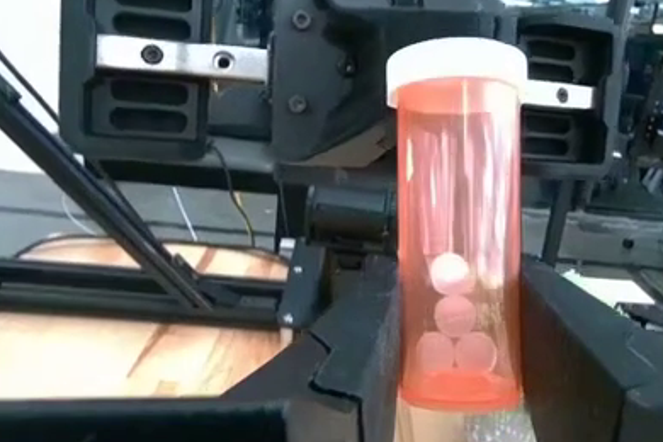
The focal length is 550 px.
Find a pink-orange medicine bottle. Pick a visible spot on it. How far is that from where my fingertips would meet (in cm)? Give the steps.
Where the fingertips would meet: pixel (461, 281), depth ≈ 10.9 cm
Pink-orange medicine bottle: pixel (458, 77), depth ≈ 9.7 cm
Ahead = object depth - fingertip depth = 9.7 - 10.9 = -1.2 cm
Right of the fingertips ≈ -0.2 cm
Down from the fingertips ≈ -3.8 cm
Distance = sqrt(ahead^2 + right^2 + down^2) = sqrt((-1.2)^2 + (-0.2)^2 + (-3.8)^2) = 4.0 cm
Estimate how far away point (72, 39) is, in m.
0.160
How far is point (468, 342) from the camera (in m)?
0.092
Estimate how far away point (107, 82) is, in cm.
17.0
